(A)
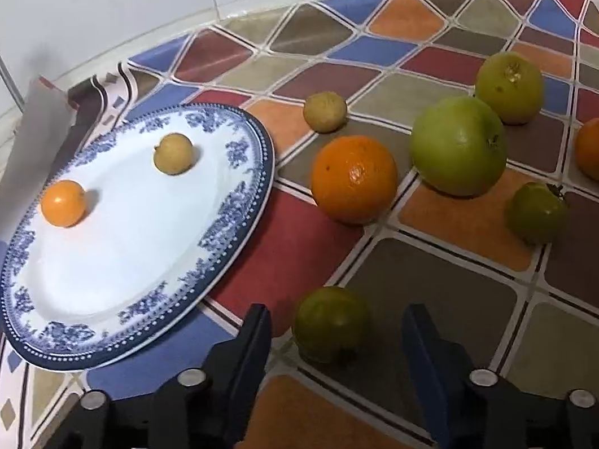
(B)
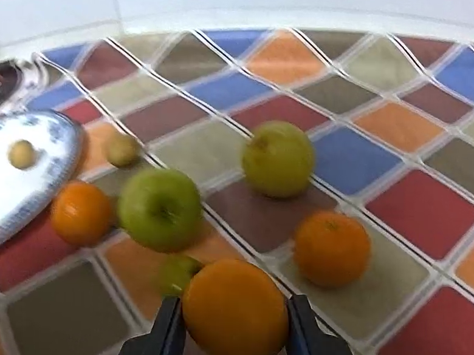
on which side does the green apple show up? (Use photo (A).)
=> right
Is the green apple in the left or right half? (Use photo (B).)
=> left
